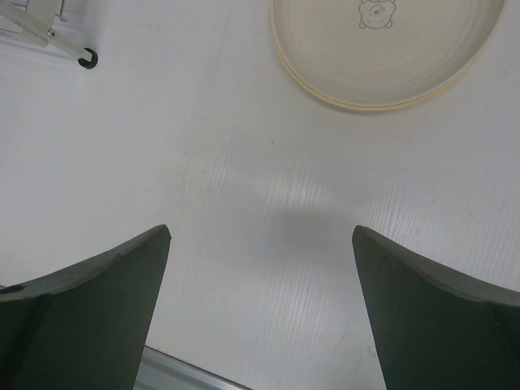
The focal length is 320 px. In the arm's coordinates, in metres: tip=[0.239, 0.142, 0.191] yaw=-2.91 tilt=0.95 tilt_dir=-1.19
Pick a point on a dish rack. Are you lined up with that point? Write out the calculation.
Dish rack: pixel (31, 18)
Where the gripper would land if it went straight down: (297, 224)
Gap right in the picture: about -0.242 m
Gap up in the picture: about 0.199 m
Picture right, in the arm's axes = (cos(yaw), sin(yaw)) = (cos(-2.91), sin(-2.91)) = (-0.973, -0.230)
Picture up, in the arm's axes = (-sin(yaw), cos(yaw)) = (0.230, -0.973)
Move = gap right * picture right + gap up * picture up = -0.242 * (-0.973, -0.230) + 0.199 * (0.230, -0.973) = (0.281, -0.138) m
New position = tip + move = (0.239, 0.142) + (0.281, -0.138) = (0.520, 0.004) m
Length of the move = sqrt(0.281^2 + (-0.138)^2) = 0.313 m
Lined up (within 0.02 m)? 0.313 >= 0.02, so no
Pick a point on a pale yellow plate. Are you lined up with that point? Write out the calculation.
Pale yellow plate: pixel (361, 54)
Where the gripper would land if it went straight down: (297, 224)
Gap right in the picture: about 0.066 m
Gap up in the picture: about 0.165 m
Picture right, in the arm's axes = (cos(yaw), sin(yaw)) = (cos(-2.91), sin(-2.91)) = (-0.973, -0.230)
Picture up, in the arm's axes = (-sin(yaw), cos(yaw)) = (0.230, -0.973)
Move = gap right * picture right + gap up * picture up = 0.066 * (-0.973, -0.230) + 0.165 * (0.230, -0.973) = (-0.026, -0.176) m
New position = tip + move = (0.239, 0.142) + (-0.026, -0.176) = (0.213, -0.034) m
Length of the move = sqrt((-0.026)^2 + (-0.176)^2) = 0.178 m
Lined up (within 0.02 m)? 0.178 >= 0.02, so no
